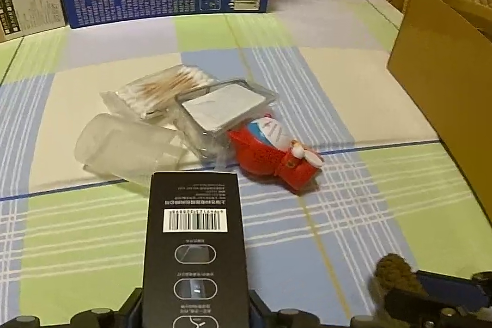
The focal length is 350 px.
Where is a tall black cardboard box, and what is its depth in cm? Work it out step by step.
Pixel: (194, 270)
Opposite edges: (142, 282), (248, 282)
Span in pixels = 248 − 142 = 106 px
Actual span ≈ 4.2 cm
Distance = focal length × actual span / span in pixels = 350 × 4.2 / 106 = 13.9 cm
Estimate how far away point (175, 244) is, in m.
0.144
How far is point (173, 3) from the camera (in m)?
0.401
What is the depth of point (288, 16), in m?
0.428
